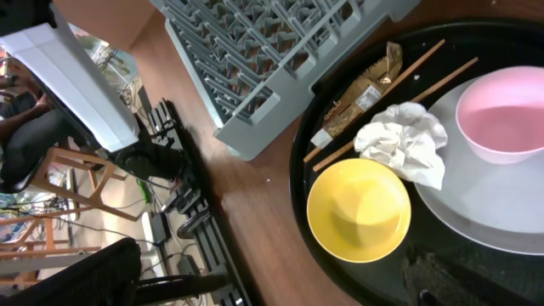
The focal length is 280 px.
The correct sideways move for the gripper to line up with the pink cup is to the right.
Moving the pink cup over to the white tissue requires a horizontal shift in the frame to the left.
